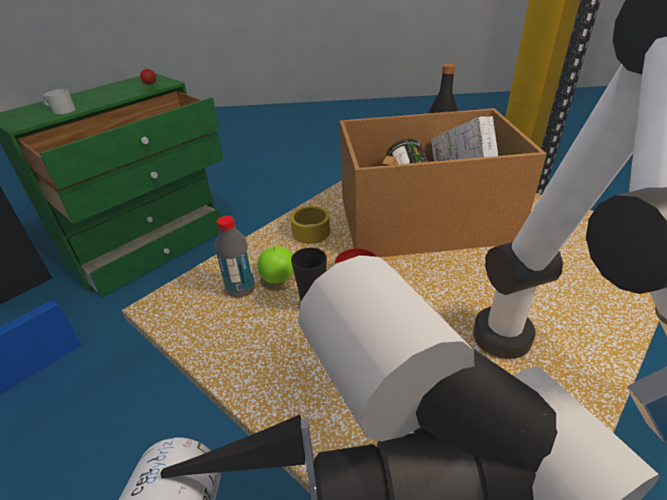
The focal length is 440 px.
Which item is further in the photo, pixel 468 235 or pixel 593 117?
pixel 468 235

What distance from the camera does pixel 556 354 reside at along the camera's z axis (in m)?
0.748

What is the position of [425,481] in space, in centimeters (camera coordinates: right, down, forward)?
(6.9, 17.3, 32.9)

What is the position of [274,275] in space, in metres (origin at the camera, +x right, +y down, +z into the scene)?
(-0.118, 0.051, 0.879)

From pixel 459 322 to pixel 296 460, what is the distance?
21.65 inches

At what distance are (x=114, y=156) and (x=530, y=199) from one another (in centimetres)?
155.8

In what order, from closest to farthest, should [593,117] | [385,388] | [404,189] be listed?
[385,388], [593,117], [404,189]

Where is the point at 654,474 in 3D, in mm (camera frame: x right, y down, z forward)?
(229, 160, 312)

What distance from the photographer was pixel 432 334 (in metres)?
0.296

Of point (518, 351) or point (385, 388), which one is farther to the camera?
point (518, 351)

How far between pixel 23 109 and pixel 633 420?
2704mm

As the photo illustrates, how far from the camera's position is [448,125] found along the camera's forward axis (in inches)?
42.34

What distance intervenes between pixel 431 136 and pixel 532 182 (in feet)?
0.944

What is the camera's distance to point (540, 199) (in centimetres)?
57.7

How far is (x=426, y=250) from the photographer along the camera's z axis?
0.980 meters

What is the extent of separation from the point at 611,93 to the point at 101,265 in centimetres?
243.8

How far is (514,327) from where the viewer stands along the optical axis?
0.725 metres

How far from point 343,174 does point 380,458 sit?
828 mm

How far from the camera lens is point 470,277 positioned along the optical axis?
2.992ft

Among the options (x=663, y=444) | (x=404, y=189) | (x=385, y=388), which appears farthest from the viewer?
(x=663, y=444)

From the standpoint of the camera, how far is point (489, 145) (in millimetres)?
928

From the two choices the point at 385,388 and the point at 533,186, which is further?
the point at 533,186

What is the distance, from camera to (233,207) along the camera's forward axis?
9.116 feet
